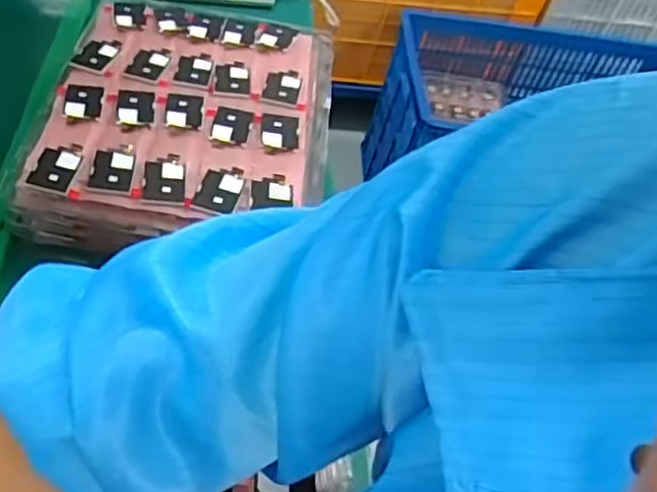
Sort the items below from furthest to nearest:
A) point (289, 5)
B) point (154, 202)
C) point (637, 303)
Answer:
point (289, 5) → point (154, 202) → point (637, 303)

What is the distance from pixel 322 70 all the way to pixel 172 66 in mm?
160

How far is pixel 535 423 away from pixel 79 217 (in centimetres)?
41.9

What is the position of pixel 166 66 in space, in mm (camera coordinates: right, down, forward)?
(-157, -174, 656)

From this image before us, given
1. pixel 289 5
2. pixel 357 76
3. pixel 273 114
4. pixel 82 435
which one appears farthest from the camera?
pixel 357 76

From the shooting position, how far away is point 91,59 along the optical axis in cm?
63.3

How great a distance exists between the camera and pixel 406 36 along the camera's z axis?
1625mm

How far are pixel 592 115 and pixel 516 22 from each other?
147.5 centimetres

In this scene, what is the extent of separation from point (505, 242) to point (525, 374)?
38 millimetres

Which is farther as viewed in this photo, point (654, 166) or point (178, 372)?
point (178, 372)

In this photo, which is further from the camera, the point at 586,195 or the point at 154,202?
the point at 154,202

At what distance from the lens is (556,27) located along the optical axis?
1.621m

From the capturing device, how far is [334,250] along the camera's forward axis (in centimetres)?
24.2

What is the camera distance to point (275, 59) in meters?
0.697

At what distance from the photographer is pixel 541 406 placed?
0.203 meters

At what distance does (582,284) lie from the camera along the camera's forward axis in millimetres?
201

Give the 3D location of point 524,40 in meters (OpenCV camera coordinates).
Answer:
(0.401, -0.440, 1.628)

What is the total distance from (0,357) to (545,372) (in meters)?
0.188

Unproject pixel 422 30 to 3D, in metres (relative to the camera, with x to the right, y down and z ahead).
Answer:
(0.192, -0.476, 1.628)

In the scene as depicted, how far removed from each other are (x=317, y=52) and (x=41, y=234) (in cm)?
35.4

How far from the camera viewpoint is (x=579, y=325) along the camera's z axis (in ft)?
0.657

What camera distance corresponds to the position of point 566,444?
0.641 ft

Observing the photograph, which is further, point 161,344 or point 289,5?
point 289,5
